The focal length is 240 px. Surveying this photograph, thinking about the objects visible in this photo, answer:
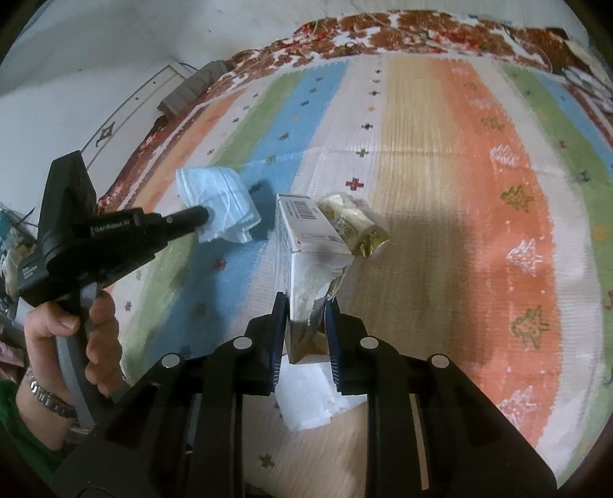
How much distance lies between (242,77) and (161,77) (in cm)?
63.2

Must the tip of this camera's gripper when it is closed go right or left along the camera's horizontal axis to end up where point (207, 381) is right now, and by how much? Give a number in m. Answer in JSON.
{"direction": "left", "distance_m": 0.030}

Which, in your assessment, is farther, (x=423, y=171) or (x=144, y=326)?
(x=144, y=326)

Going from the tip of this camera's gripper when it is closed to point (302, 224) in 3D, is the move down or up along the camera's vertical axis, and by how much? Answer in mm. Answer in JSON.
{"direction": "up", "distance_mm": 45}

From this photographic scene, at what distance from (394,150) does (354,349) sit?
255mm

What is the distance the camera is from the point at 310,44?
2.073ft

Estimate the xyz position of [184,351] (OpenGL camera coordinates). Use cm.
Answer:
(-13.9, -12.7, -22.7)

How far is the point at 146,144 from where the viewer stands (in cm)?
77.7

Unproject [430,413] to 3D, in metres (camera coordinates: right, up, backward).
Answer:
(0.035, -0.048, -0.046)

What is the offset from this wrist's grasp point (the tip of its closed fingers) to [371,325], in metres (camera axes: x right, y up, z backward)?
(0.053, -0.029, -0.045)

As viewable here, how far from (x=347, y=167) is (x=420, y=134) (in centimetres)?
11.2

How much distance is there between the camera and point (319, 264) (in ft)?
0.29

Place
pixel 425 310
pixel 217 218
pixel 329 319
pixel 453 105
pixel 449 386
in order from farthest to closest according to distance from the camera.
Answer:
pixel 453 105
pixel 217 218
pixel 425 310
pixel 329 319
pixel 449 386

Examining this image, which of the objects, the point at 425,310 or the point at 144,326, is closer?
the point at 425,310

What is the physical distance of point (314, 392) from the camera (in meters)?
0.15

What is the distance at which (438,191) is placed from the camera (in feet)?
0.69

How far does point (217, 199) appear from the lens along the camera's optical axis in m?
0.21

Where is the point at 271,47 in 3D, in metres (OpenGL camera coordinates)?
(-0.138, 0.832, -0.743)

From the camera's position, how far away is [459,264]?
170mm

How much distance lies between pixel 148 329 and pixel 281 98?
52.4 centimetres

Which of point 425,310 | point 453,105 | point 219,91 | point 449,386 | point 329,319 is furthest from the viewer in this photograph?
point 219,91

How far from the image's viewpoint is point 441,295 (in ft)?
0.54

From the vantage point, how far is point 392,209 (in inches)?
8.68

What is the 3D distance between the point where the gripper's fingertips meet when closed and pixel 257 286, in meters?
0.12

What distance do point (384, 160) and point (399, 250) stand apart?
0.12 meters

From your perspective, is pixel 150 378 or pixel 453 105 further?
pixel 453 105

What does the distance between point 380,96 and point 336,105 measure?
8.0cm
